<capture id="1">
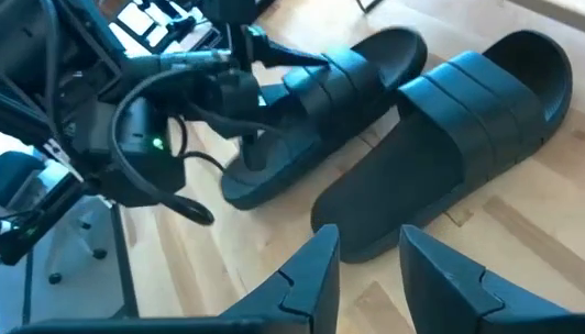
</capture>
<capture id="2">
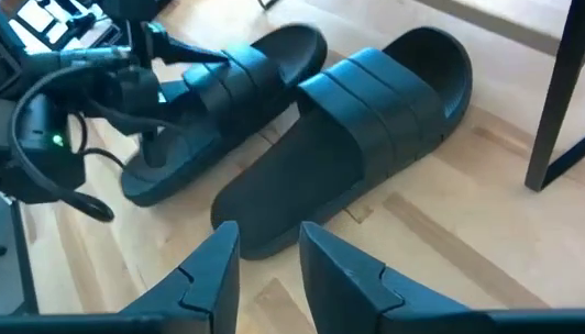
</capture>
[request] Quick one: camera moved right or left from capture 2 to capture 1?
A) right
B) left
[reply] B
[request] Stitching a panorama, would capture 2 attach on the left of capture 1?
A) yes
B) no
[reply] B
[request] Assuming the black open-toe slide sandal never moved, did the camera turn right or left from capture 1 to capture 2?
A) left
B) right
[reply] B
